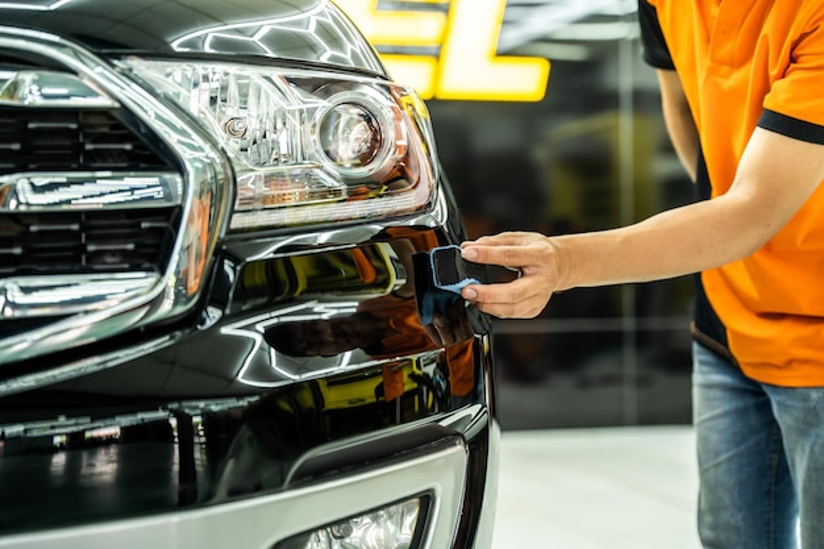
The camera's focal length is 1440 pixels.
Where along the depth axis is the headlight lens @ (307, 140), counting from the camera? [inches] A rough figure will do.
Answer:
89 inches from the camera.
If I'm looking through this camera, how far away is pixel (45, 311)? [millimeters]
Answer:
About 2073 millimeters from the camera.
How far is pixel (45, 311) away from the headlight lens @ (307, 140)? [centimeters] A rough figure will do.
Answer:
49 centimeters or so.
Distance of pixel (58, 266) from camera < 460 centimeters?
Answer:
Yep.
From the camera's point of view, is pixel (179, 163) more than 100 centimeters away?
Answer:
Yep.
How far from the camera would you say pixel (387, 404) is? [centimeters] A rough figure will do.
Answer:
About 217 centimeters from the camera.
